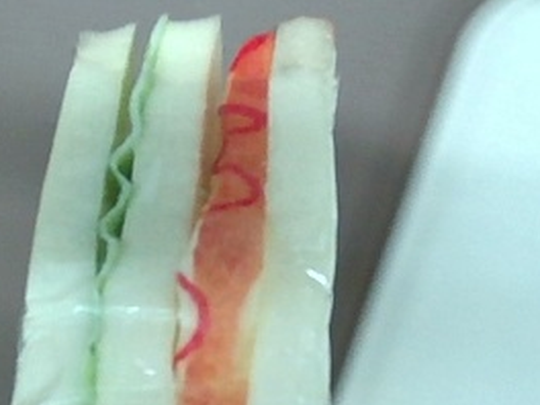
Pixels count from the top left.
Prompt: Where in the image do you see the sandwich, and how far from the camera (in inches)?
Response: 178,352, 4.9 inches

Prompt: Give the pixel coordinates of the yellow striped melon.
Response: not in view

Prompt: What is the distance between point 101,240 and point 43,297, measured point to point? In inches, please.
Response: 0.6

